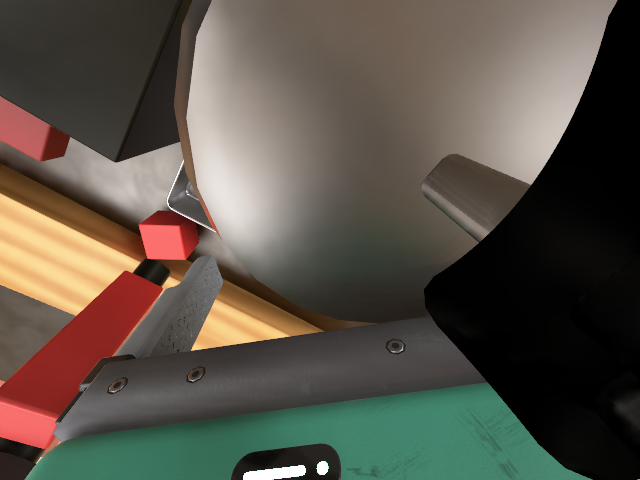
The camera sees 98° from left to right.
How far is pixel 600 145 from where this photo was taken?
0.049ft

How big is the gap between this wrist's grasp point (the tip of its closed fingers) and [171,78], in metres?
0.150

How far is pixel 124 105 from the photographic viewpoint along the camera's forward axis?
0.170 meters

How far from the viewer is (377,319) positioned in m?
0.077

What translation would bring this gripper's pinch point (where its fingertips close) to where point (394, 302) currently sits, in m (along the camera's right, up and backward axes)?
(0.025, -0.008, 0.092)

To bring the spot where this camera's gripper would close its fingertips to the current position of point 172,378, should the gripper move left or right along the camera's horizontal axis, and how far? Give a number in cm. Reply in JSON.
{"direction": "left", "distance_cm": 3.2}

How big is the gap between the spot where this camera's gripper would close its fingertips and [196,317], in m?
0.068

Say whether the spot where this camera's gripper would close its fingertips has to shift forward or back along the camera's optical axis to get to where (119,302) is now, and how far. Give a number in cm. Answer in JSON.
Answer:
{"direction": "forward", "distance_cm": 2.2}

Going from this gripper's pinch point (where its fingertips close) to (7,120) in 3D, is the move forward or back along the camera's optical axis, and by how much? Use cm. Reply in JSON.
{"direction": "forward", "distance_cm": 4.3}

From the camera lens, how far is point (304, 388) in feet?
0.205

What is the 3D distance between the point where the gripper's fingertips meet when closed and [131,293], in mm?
134

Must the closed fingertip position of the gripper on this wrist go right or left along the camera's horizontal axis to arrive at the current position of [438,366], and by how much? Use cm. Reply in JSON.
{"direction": "right", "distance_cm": 3.1}

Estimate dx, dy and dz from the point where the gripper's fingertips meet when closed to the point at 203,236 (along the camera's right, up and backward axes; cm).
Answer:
(-16.4, 1.3, -24.4)

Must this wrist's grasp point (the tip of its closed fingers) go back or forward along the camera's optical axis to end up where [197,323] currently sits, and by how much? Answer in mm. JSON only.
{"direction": "back", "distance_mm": 31}

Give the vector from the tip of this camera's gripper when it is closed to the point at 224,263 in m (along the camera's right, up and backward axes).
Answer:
(-0.141, -0.028, -0.265)

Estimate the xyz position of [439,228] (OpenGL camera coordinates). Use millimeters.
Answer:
(27, 3, -63)

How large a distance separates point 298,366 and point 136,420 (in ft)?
0.122

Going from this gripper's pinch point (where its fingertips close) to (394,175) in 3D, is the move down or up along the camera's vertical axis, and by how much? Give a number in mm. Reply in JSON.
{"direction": "up", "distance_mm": 21}

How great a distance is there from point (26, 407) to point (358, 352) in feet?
0.521

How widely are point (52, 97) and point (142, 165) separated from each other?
20.6 centimetres
